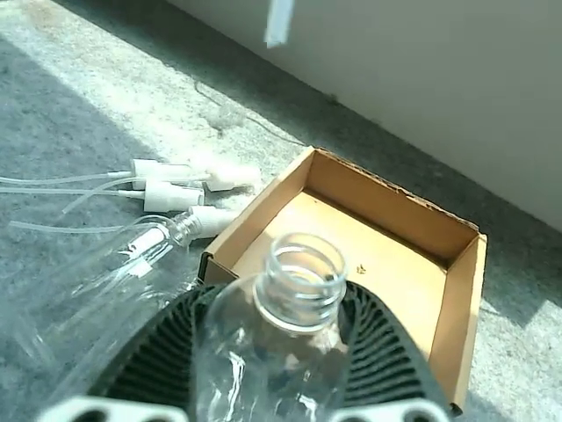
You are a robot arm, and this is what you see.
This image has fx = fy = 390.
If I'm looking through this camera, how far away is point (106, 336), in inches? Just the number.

8

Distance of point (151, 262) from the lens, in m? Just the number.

0.25

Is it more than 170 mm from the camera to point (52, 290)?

yep

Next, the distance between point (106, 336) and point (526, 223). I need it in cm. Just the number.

39

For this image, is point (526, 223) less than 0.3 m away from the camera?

nope

